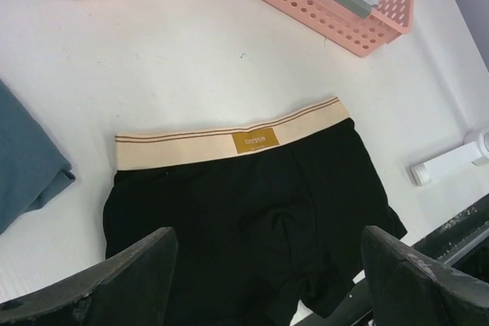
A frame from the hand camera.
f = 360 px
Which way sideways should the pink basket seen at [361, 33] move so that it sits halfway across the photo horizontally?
Left.

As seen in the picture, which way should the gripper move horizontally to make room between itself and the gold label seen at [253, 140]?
Right.

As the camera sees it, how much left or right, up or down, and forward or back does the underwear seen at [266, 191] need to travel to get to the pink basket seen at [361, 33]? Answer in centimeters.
Right 12.5 cm, then up 20.9 cm, then forward 8.0 cm.

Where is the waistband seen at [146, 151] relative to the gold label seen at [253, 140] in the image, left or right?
Left.

